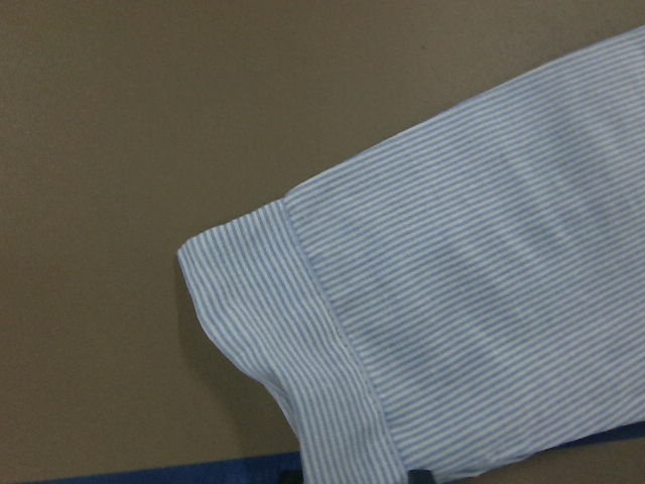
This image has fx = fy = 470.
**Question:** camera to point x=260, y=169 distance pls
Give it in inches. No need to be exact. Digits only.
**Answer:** 7

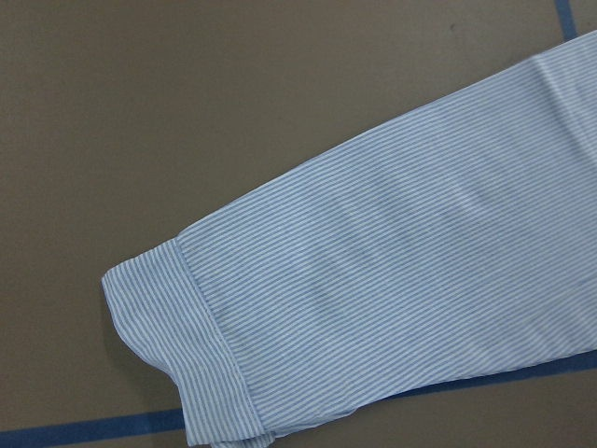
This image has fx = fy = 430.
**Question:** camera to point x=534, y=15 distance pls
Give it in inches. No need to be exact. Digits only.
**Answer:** 11

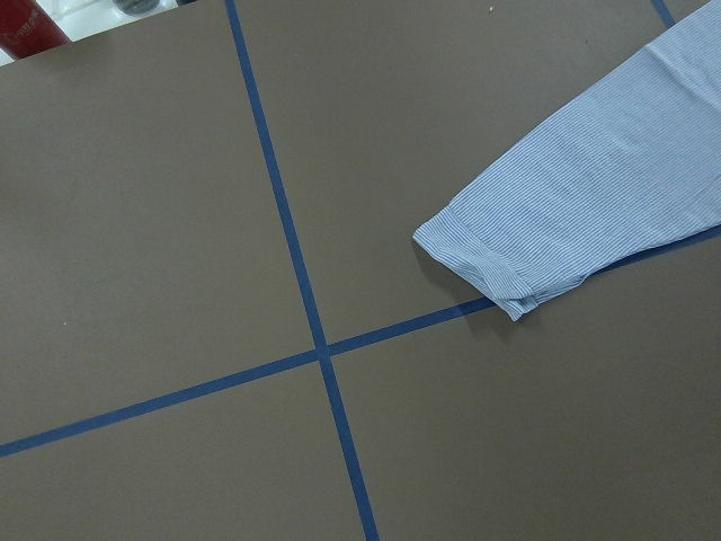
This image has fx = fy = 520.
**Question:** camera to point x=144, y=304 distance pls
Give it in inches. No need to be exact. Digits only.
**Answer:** 19

